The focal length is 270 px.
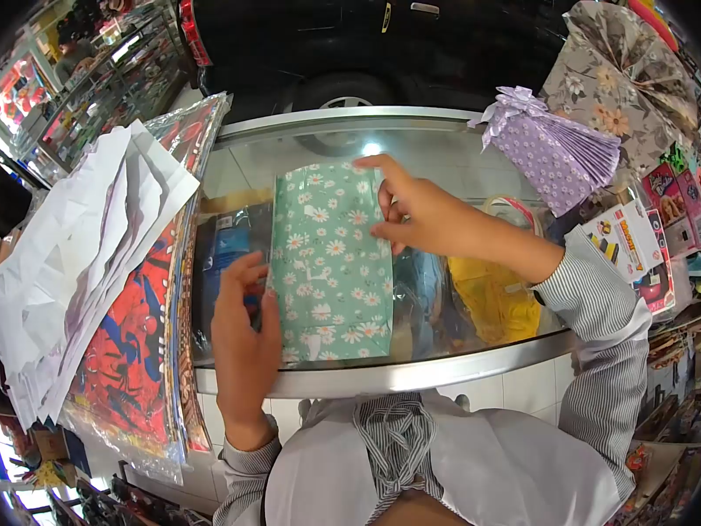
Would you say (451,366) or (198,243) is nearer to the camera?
(451,366)

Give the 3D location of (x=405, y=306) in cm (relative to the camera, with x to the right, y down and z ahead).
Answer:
(8.5, 6.7, 40.6)

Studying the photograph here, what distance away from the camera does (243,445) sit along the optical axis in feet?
0.729

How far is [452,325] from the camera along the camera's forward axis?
0.418 m

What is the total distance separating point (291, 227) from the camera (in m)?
0.286

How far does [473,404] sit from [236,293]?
57.86 inches

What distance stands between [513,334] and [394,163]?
13.88 inches

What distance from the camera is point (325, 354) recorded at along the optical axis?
0.240 m

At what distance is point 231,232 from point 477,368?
443 millimetres

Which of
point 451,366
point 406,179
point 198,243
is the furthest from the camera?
point 198,243

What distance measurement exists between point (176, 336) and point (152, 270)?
0.081 meters

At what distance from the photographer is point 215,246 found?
452mm

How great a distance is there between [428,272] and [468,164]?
1747mm

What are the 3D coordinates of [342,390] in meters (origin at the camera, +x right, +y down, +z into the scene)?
(-0.008, 0.122, 0.239)

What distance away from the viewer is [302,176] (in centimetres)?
29.6

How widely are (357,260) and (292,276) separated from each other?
6.7cm

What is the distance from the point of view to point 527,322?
0.395m

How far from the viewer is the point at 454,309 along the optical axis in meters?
0.428

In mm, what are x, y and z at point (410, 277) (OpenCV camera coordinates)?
(97, 24, 430)

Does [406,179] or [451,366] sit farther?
[451,366]

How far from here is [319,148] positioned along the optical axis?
1.468 m

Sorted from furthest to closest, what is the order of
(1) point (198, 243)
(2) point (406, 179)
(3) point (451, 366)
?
(1) point (198, 243) → (3) point (451, 366) → (2) point (406, 179)
